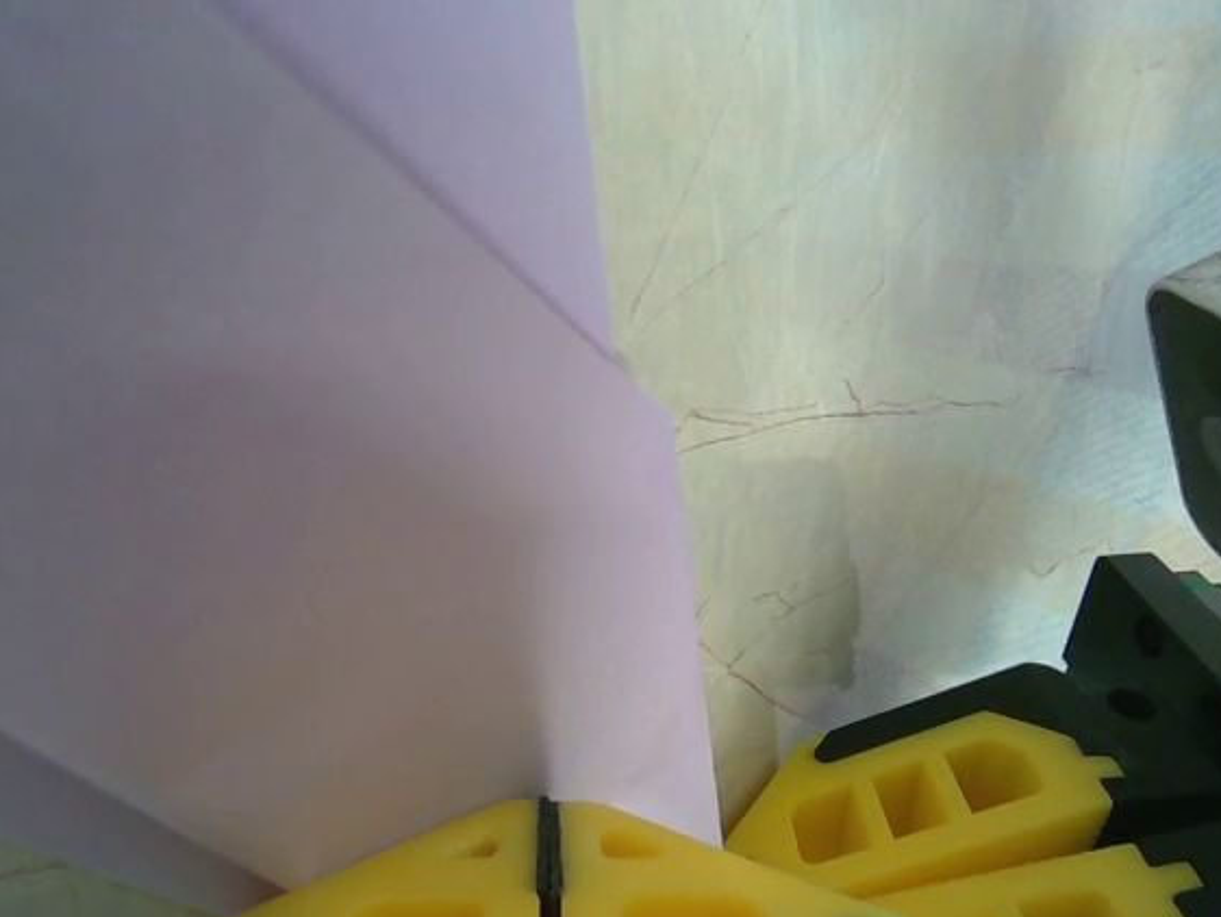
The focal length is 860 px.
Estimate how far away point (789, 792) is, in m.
0.130
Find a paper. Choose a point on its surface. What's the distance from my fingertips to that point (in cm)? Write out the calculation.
Where the fingertips would meet: at (549, 847), depth ≈ 9.3 cm
Paper: at (261, 509), depth ≈ 6.2 cm
Forward = object depth - fingertip depth = 6.2 - 9.3 = -3.1 cm
Right of the fingertips ≈ -2.1 cm
Down from the fingertips ≈ -3.6 cm
Straight-line distance = √(forward² + right² + down²) = √((-3.1)² + (-2.1)² + (-3.6)²) = 5.2 cm
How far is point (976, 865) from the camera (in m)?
0.113
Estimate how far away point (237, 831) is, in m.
0.069
